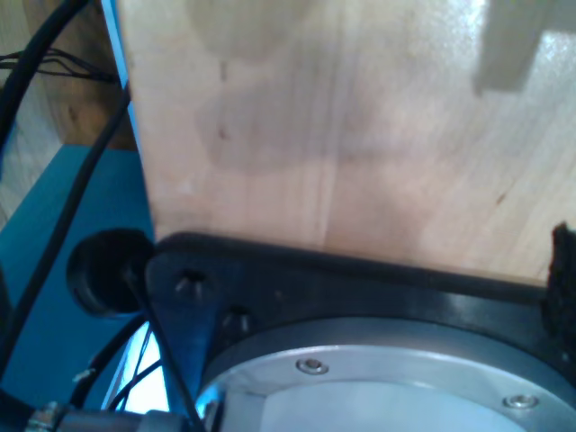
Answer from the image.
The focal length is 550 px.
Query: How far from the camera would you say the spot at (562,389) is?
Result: approx. 13.8 centimetres
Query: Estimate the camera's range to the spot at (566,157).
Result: approx. 10.5 centimetres
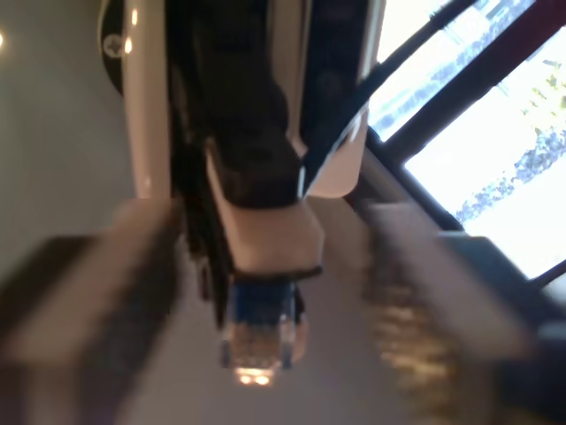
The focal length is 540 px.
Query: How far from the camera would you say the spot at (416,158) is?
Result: approx. 235.1 centimetres
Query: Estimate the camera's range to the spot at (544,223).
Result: approx. 229.3 centimetres
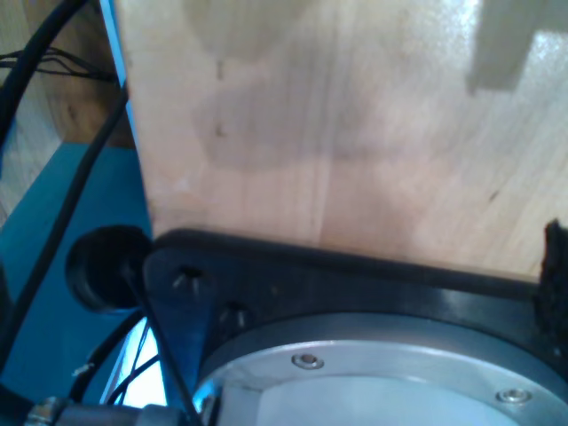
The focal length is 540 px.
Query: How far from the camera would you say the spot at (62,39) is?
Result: approx. 95.1 centimetres
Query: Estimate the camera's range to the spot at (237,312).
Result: approx. 14.8 centimetres
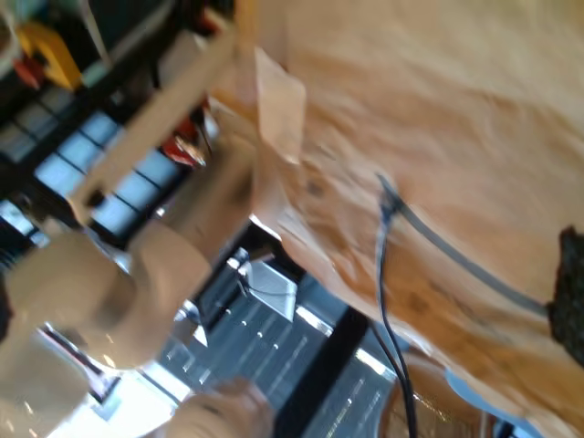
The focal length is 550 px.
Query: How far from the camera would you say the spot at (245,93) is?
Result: approx. 61.4 centimetres
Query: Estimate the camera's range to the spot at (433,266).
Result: approx. 53.0 centimetres
